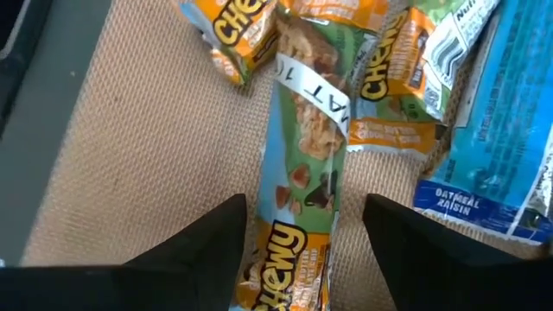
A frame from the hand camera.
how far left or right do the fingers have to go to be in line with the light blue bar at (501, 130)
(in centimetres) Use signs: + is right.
+6.3
